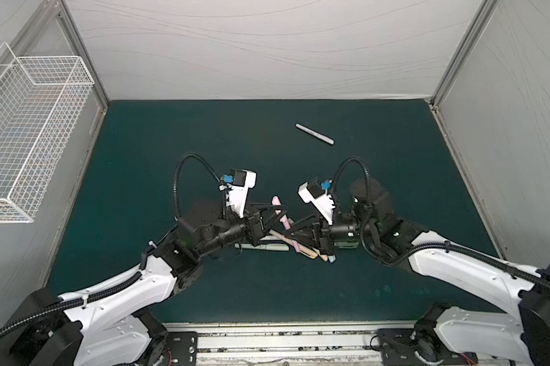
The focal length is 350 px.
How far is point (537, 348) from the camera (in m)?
0.448
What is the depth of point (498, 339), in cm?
53.0
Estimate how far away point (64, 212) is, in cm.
101.6
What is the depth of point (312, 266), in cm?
87.1
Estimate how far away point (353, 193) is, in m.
0.662
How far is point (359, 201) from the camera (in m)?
0.645
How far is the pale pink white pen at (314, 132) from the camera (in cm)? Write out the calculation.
Physical size ≈ 14.4 cm
Endpoints: (295, 123), (334, 142)
Size in the image = √((334 − 295)² + (142 − 123)²) = 43 px
Depth = focal length × physical size / size in the image = 350 × 14.4 / 43 = 117.2 cm
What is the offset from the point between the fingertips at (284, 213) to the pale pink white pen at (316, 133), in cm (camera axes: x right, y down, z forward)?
13.5, -17.1, 40.3
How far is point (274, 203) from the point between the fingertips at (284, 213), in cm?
3.3
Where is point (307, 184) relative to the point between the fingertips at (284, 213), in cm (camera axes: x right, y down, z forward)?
4.6, -6.5, -2.9
